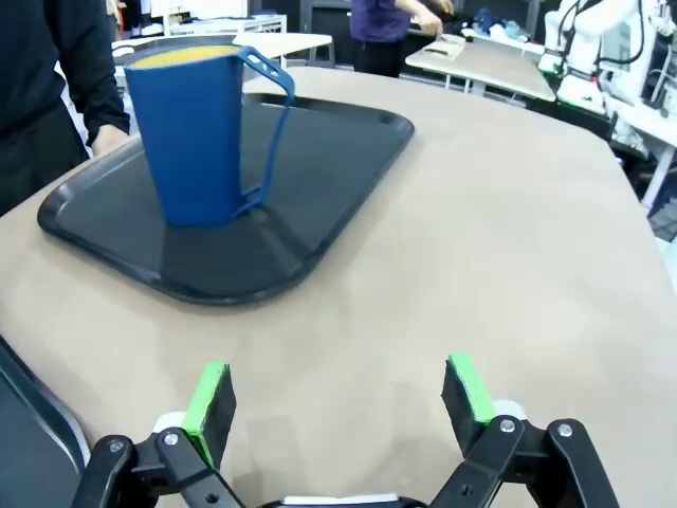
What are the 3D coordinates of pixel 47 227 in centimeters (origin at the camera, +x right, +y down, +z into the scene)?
(-23.1, -2.7, 24.2)

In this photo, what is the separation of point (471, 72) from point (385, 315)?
56.03 inches

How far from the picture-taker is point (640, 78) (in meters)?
2.066

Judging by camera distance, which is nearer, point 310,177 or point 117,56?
point 310,177

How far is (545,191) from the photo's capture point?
0.338 metres

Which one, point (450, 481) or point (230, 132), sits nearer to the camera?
point (450, 481)

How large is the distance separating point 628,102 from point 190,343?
2204mm

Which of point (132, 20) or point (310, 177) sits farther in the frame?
point (132, 20)

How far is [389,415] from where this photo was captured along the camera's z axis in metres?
0.161

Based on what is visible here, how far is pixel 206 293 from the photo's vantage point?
0.208m

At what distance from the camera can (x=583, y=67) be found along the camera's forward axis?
117.4 centimetres

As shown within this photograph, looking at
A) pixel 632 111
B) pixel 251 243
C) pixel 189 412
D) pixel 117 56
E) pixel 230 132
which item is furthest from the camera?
pixel 632 111

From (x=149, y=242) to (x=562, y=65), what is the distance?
224.4cm

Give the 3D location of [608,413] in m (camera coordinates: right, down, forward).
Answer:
(0.145, 0.081, 0.156)

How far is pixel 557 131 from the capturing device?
0.496 meters

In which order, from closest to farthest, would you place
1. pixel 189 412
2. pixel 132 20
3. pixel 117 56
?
pixel 189 412 → pixel 117 56 → pixel 132 20

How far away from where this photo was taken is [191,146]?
21.8 centimetres

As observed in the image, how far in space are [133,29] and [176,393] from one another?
5.167 meters

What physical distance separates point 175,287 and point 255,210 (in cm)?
9.3

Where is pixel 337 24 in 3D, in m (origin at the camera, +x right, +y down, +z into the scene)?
(0.005, -2.919, 4.124)

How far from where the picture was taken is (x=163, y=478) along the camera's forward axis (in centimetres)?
8.9

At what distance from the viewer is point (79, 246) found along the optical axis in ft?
0.756

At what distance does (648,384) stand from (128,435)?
28.3 cm
